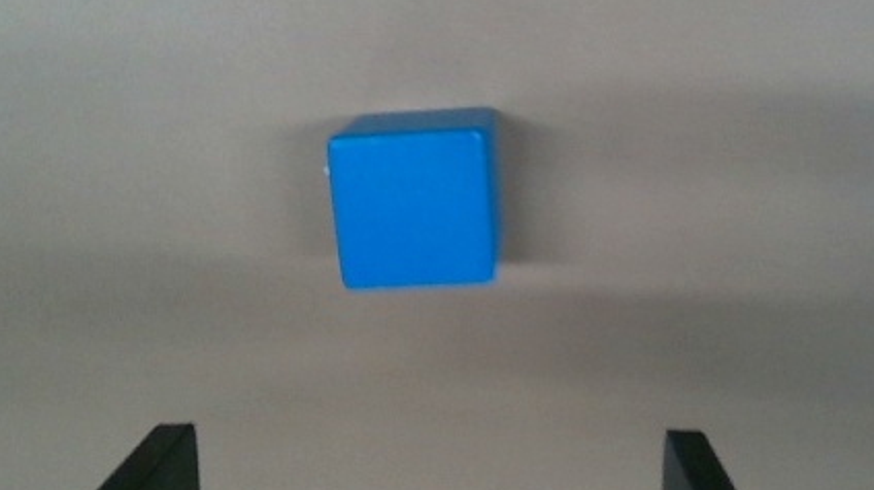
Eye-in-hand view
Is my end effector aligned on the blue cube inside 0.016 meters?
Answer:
Nope.
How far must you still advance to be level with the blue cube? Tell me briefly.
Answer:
Estimated 0.088 meters.
